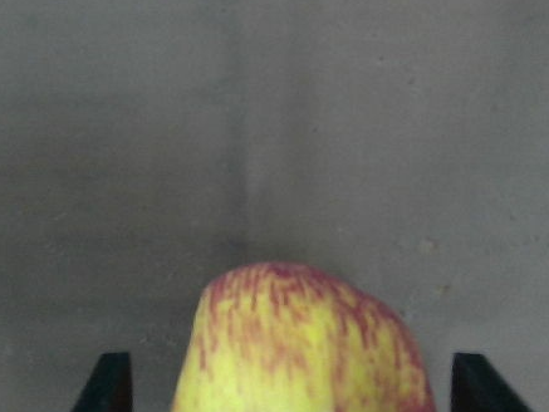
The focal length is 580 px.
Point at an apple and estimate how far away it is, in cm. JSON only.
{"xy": [302, 391], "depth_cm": 10.8}
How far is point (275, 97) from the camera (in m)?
0.152
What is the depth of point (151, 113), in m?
0.154
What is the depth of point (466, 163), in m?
0.155
